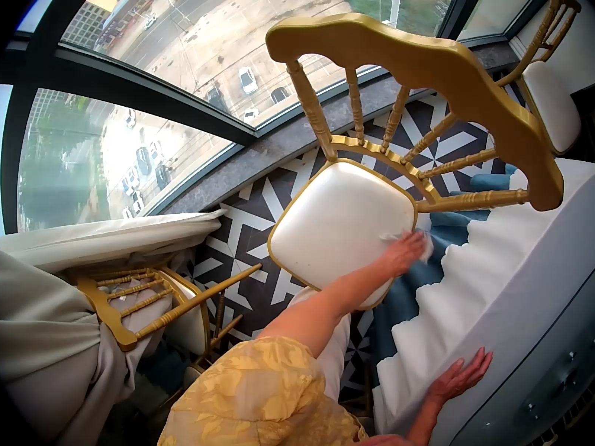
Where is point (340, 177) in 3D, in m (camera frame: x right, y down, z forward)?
(0.121, -0.128, 0.632)

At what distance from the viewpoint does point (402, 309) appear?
27.27 inches

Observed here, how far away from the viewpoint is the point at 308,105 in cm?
35.6

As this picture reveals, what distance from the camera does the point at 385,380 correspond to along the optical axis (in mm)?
538

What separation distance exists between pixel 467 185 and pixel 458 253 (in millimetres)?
571

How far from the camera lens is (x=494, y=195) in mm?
263

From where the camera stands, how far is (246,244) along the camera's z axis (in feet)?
4.004

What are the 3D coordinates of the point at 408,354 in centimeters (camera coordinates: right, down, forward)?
(28.2, 34.6, 46.8)

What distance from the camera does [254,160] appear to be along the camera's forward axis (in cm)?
100.2

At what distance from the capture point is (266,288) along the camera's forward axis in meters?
1.231

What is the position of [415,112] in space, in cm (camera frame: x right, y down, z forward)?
(55.8, -53.3, 89.0)

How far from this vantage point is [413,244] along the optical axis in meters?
0.566

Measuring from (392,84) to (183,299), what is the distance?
3.939 ft

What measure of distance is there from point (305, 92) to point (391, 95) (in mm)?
684

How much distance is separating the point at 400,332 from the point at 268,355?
0.531m

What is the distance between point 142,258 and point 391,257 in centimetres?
98.4

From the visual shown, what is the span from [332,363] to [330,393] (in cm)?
14.9

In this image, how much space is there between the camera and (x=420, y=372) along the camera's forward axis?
38.8cm

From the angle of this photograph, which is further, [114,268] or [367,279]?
[114,268]
